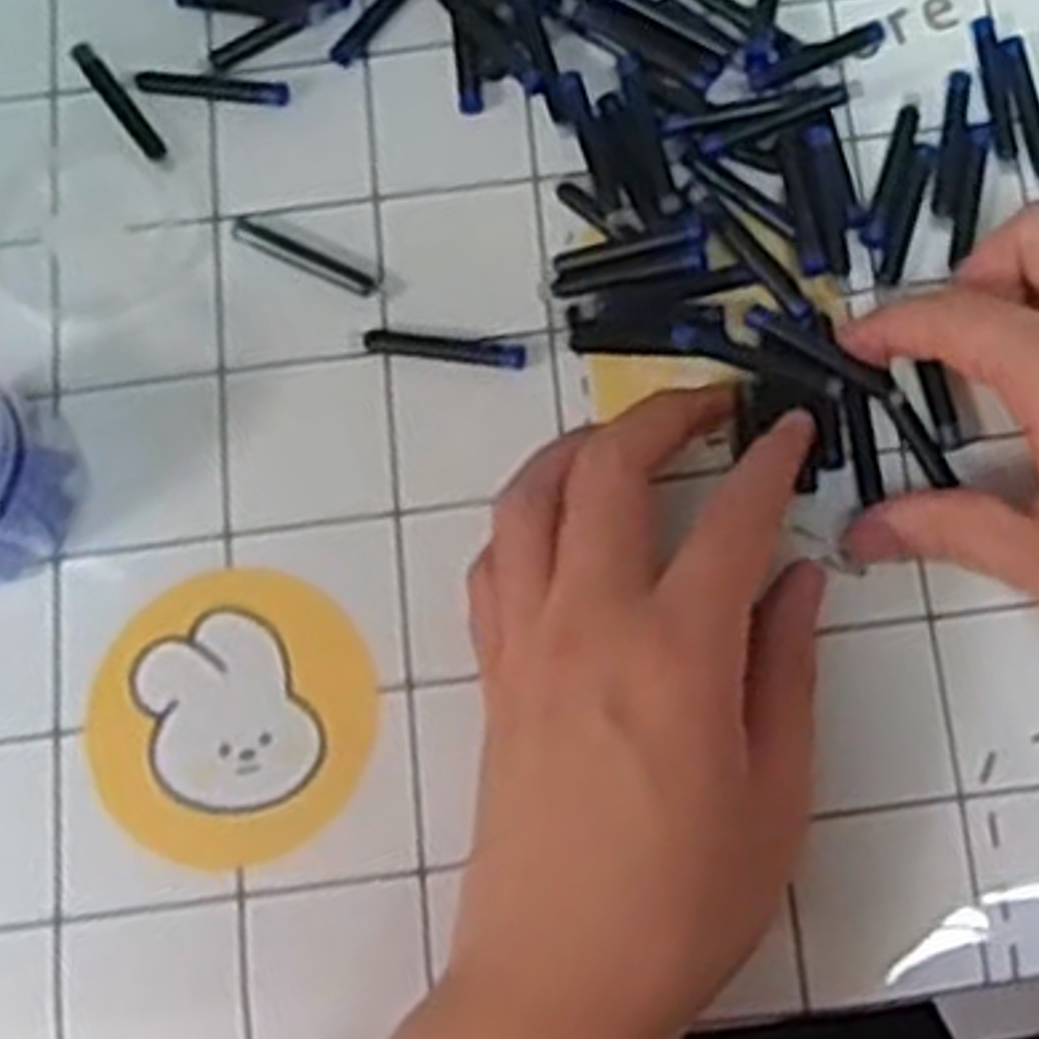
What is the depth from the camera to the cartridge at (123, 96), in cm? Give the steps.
Edge pixels: (76, 44), (165, 162)
True span parallel to the image plane ≈ 4.5 cm
Apparent span = √((165 - 76)² + (162 - 44)²) = 148 px
Focal length ≈ 1690 px
Distance from the camera = focal length · true span / apparent span = 1690 · 4.5 / 148 = 51.4 cm
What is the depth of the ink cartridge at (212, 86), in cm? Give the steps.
Edge pixels: (132, 79), (291, 96)
True span parallel to the image plane ≈ 4.8 cm
Apparent span = √((291 - 132)² + (96 - 79)²) = 160 px
Distance from the camera = focal length · true span / apparent span = 1690 · 4.8 / 160 = 50.7 cm
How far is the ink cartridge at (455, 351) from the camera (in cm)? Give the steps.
Edge pixels: (361, 340), (529, 356)
True span parallel to the image plane ≈ 4.9 cm
Apparent span = √((529 - 361)² + (356 - 340)²) = 169 px
Distance from the camera = focal length · true span / apparent span = 1690 · 4.9 / 169 = 49.0 cm
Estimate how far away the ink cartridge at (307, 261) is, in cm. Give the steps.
Edge pixels: (232, 220), (381, 290)
True span parallel to the image plane ≈ 4.7 cm
Apparent span = √((381 - 232)² + (290 - 220)²) = 165 px
Distance from the camera = focal length · true span / apparent span = 1690 · 4.7 / 165 = 48.1 cm
